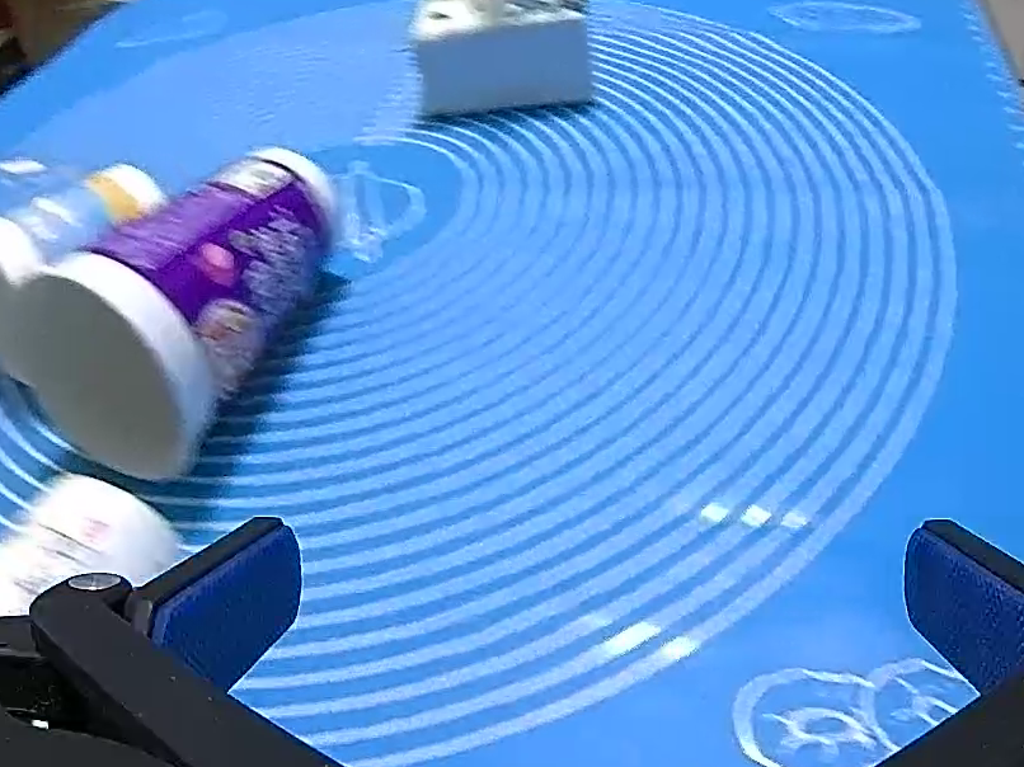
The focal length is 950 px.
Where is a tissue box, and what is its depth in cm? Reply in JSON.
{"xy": [510, 45], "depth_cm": 46.2}
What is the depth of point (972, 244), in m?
0.373
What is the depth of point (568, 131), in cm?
46.6
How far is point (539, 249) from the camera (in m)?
0.386
